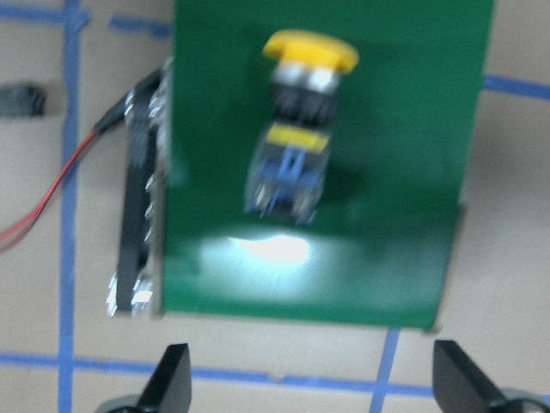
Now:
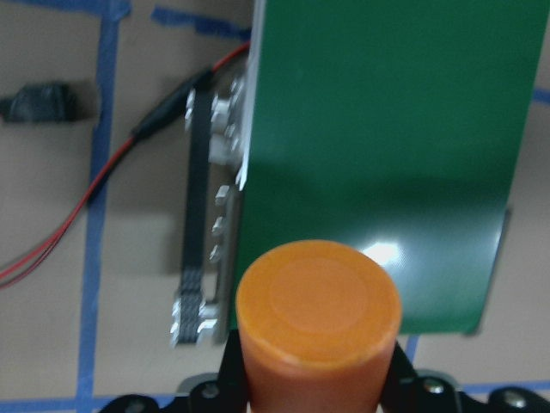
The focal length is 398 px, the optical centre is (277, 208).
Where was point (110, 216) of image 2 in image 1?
[82, 199]
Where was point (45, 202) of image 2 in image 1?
[25, 187]
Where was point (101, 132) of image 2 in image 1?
[70, 126]
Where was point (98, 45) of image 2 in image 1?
[64, 49]
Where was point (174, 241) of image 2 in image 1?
hidden
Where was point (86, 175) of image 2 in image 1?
[58, 164]
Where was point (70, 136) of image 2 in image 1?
[43, 130]
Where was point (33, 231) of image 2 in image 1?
[17, 211]
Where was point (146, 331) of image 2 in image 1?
hidden
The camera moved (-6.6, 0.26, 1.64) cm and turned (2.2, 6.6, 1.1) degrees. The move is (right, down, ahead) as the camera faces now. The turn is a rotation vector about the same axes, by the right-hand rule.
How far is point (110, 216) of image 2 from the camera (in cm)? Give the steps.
Same point in image 1: (82, 199)
Lens distortion: small
Corrected for the turn = (82, 199) rotated by (-2.2, -6.6, -1.1) degrees = (21, 219)
Shift in x = 21 - 110 = -89 px
Pixels from centre = 21 - 277 = -256 px
Depth = (focal length × move right - pixels from centre × move ahead) / shift = (398 × (-6.6) - (-256) × 1.64) / (-89) = (-2626.8 - (-419.84)) / (-89) = -2206.96 / (-89) = 24.8 cm
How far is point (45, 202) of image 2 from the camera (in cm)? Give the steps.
Same point in image 1: (25, 187)
Lens distortion: small
Corrected for the turn = (25, 187) rotated by (-2.2, -6.6, -1.1) degrees = (-45, 207)
Shift in x = -45 - 45 = -90 px
Pixels from centre = -45 - 277 = -322 px
Depth = (focal length × move right - pixels from centre × move ahead) / shift = (398 × (-6.6) - (-322) × 1.64) / (-90) = (-2626.8 - (-528.08)) / (-90) = -2098.72 / (-90) = 23.3 cm
